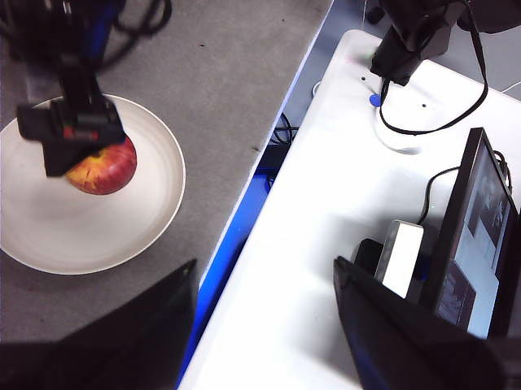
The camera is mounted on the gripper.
[request] Is 30 centimetres of forward travel enough to carry the fingertips beyond the point where they line up with the apple at x=106, y=171? (yes/no)
[reply] yes
[request] Give the sideways direction in the photo in which the apple at x=106, y=171 must be moved to align with the gripper.
[reply] right
[request] Using the wrist camera's axes, express the position of the plate at x=60, y=229 relative to the apple at x=106, y=171 as left/right, up/down and forward/back distances. Use cm. No need to be exact. Positive means right and down and forward.
[reply] -5, 6, 1
